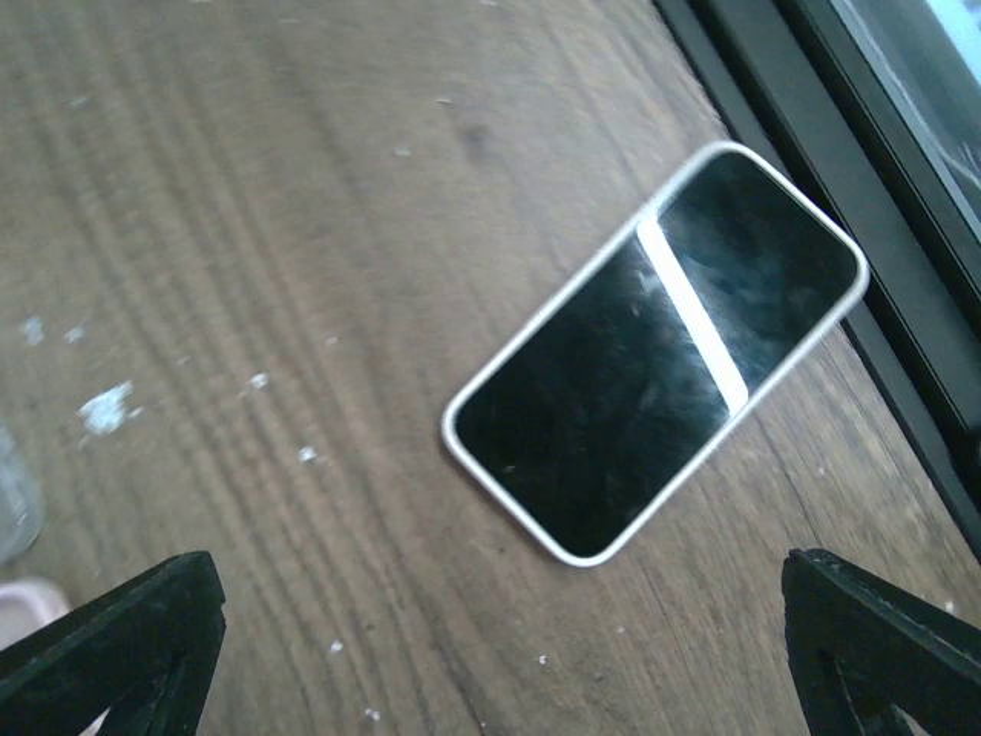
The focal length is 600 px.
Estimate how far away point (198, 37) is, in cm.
23.6
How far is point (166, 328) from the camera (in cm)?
22.5
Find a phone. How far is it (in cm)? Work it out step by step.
Position in the image: (652, 353)
Opposite edges: (505, 505), (805, 198)
Apparent size = √((805 − 505)² + (505 − 198)²) = 429 px
Real size ≈ 15.1 cm
Distance = focal length × real size / apparent size = 600 × 15.1 / 429 = 21.1 cm
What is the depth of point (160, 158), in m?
0.23
